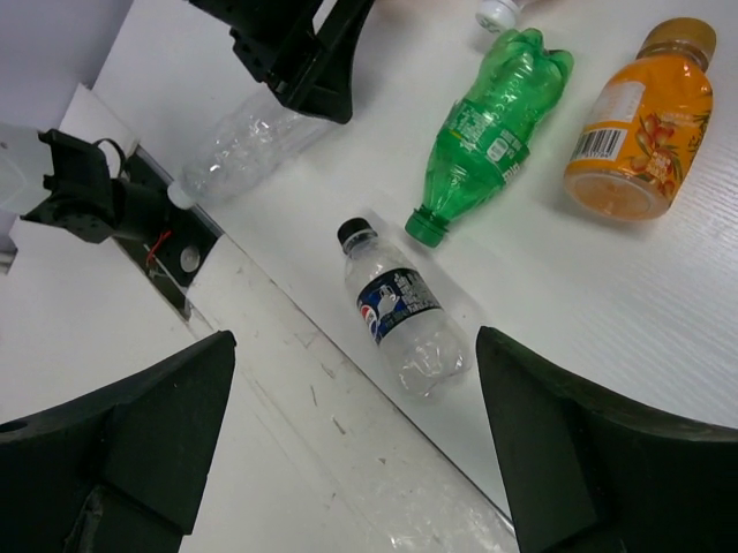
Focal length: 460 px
point 93,403 to point 634,515 depth separation (millimeters):
25
point 393,127 vs point 10,270 nearer camera:
point 393,127
further back: point 315,123 or point 524,449:
point 315,123
